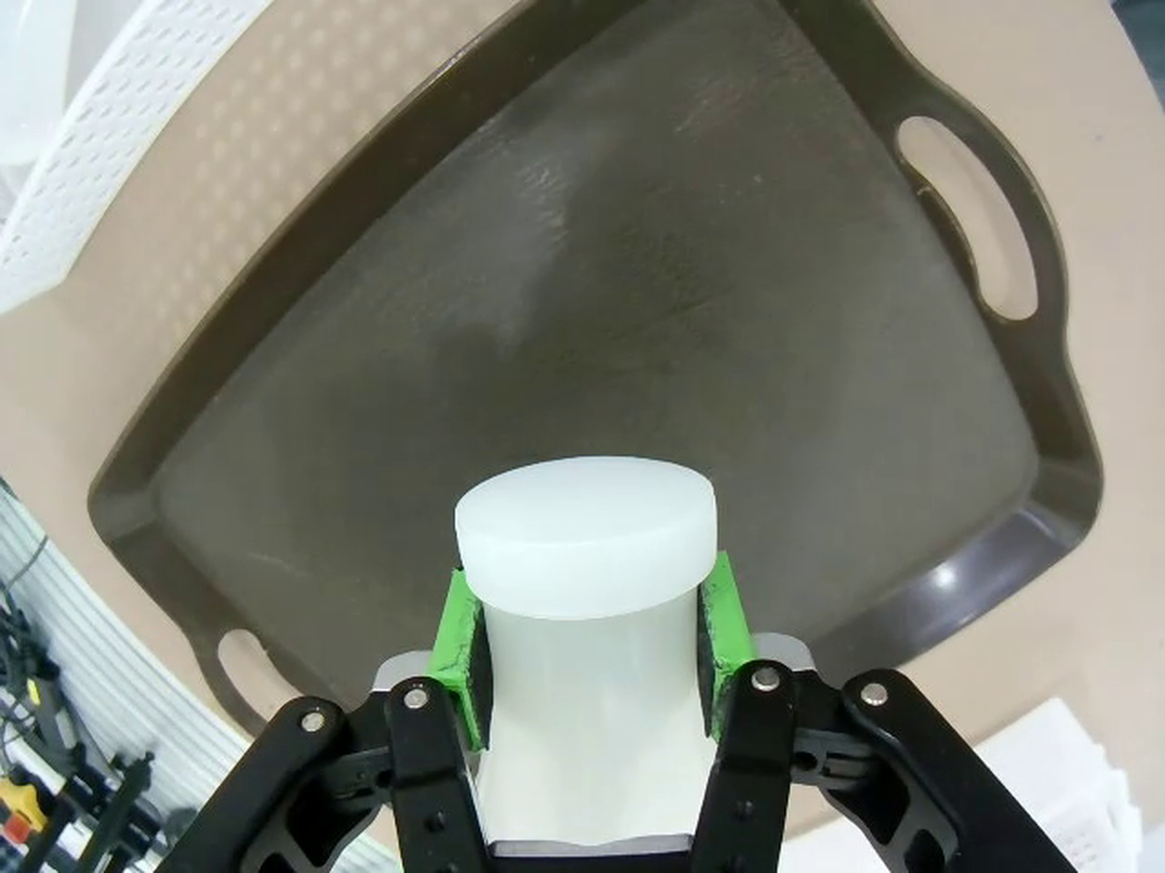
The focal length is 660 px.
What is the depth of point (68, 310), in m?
0.245
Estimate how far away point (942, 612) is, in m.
0.249
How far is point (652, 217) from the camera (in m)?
0.215
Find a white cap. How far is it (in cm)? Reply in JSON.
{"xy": [576, 537], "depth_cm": 10.9}
